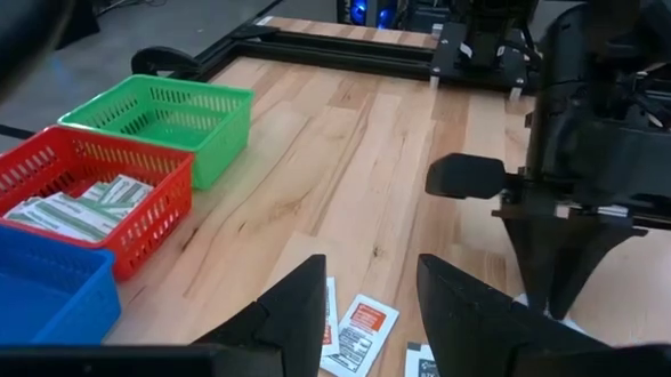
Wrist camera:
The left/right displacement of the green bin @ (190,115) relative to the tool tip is 18 centimeters to the left.
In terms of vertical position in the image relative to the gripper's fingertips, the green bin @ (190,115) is further up.
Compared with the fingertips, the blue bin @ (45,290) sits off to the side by 23 centimeters to the left.
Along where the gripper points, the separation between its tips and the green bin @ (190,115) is 33 centimeters.
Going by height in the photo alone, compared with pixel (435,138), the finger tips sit lower.
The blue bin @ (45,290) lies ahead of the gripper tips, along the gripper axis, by 13 centimeters.
